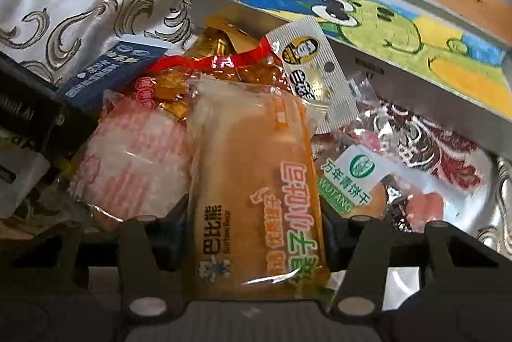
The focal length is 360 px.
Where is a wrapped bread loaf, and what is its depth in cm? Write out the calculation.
Location: (254, 188)
Edge pixels: (191, 189), (317, 189)
Apparent size = 317 − 191 = 126 px
True size ≈ 4.3 cm
Depth = focal length × true size ÷ apparent size = 360 × 4.3 ÷ 126 = 12.3 cm
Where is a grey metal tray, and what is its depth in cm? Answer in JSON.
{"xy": [431, 111], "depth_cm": 25.1}
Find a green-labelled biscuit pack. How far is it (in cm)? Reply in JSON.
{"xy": [355, 173], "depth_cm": 18.0}
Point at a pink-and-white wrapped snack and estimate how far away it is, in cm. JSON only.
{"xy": [135, 164], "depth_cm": 16.1}
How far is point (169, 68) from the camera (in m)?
0.240
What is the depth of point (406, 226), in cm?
18.2
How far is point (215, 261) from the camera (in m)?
0.098
